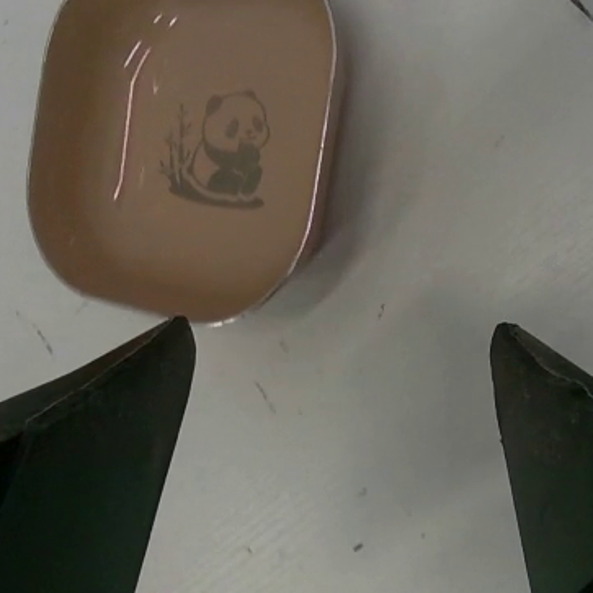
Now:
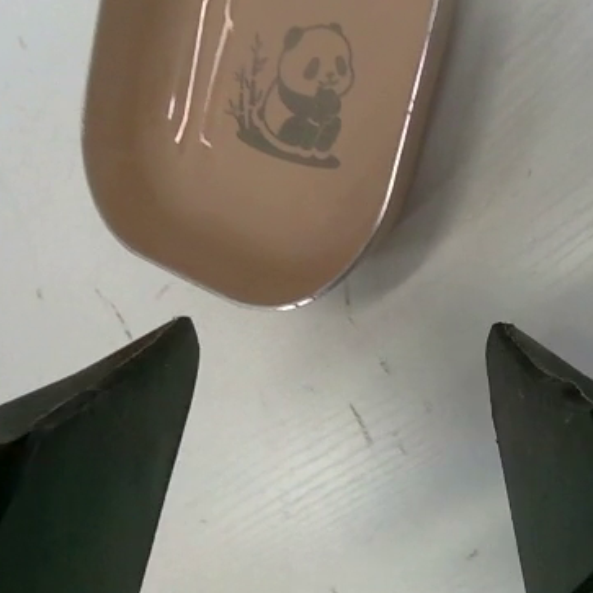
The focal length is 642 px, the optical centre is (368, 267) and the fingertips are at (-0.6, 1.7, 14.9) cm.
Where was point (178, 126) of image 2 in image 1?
[116, 185]
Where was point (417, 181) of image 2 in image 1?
[330, 215]
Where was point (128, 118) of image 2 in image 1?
[68, 175]
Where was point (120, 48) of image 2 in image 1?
[59, 114]
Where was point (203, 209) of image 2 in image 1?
[139, 251]
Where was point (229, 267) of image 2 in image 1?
[165, 294]
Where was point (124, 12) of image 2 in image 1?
[63, 84]
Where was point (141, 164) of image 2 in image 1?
[83, 218]
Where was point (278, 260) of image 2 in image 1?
[210, 286]
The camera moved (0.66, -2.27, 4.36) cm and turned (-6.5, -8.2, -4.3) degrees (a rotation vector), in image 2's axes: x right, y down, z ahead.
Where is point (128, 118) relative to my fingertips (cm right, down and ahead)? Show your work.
Match in image 1: (68, 175)
Lens distortion: small
Corrected for the turn = (68, 175) rotated by (6.5, 8.2, 4.3) degrees = (178, 88)
Shift in x = 178 − 128 = 50 px
Pixels from centre = 178 − 368 = -190 px
Depth = (focal length × move right − pixels from centre × move ahead) / shift = (642 × 0.66 − (-190) × 4.36) / 50 = (423.72 − (-828.4)) / 50 = 1252.12 / 50 = 25.0 cm
Right of the camera = (x − centre x) × depth / focal length = (128 − 368) × 25.0 / 642 = -9.3 cm
Down from the camera = (y − centre y) × depth / focal length = (118 − 267) × 25.0 / 642 = -5.8 cm
Offset = (right, down, depth) − fingertips = (-9.3, -5.8, 25.0) − (-0.6, 1.7, 14.9) = (-8.7, -7.5, 10.1) cm
Is that point where the fingertips would close? no
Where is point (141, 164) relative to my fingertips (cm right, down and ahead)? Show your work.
Match in image 1: (83, 218)
Lens distortion: small
Corrected for the turn = (83, 218) rotated by (6.5, 8.2, 4.3) degrees = (190, 131)
Shift in x = 190 − 141 = 49 px
Pixels from centre = 190 − 368 = -178 px
Depth = (focal length × move right − pixels from centre × move ahead) / shift = (642 × 0.66 − (-178) × 4.36) / 49 = (423.72 − (-776.08)) / 49 = 1199.8 / 49 = 24.5 cm
Right of the camera = (x − centre x) × depth / focal length = (141 − 368) × 24.5 / 642 = -8.7 cm
Down from the camera = (y − centre y) × depth / focal length = (164 − 267) × 24.5 / 642 = -3.9 cm
Offset = (right, down, depth) − fingertips = (-8.7, -3.9, 24.5) − (-0.6, 1.7, 14.9) = (-8.1, -5.6, 9.6) cm
Is that point where the fingertips would close? no
